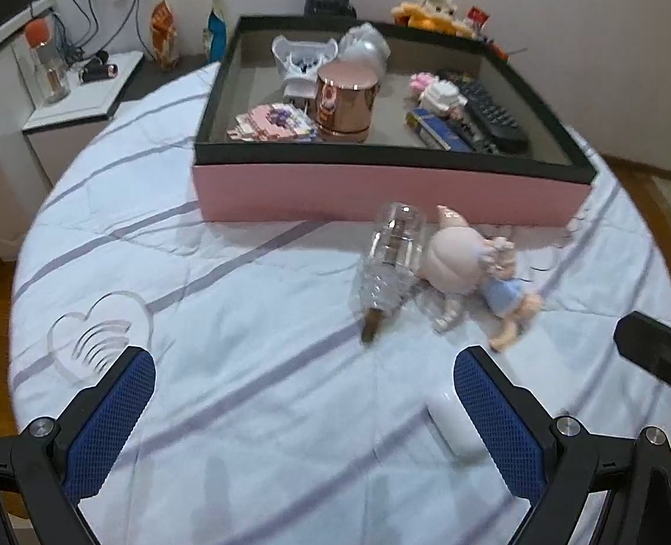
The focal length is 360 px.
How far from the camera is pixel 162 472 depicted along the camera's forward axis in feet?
0.443

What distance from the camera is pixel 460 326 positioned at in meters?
0.200

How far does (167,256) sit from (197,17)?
1085 mm

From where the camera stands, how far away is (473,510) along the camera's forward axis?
0.141m

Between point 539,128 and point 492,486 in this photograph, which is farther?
point 539,128

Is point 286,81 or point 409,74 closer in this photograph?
point 286,81

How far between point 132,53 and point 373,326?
1232 mm

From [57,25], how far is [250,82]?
1.087 metres

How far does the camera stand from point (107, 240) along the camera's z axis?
19.7 cm

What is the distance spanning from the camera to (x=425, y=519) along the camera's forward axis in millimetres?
138

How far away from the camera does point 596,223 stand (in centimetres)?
26.7

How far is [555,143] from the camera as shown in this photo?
257 millimetres

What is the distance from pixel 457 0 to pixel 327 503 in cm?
135.9

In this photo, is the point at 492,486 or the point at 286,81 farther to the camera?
the point at 286,81

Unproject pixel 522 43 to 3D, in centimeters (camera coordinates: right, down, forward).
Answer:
(76.4, -86.7, 107.6)

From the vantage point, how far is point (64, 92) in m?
0.732

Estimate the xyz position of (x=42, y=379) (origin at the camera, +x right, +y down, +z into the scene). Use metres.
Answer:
(-0.156, 0.063, 0.143)

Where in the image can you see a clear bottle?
(390,264)
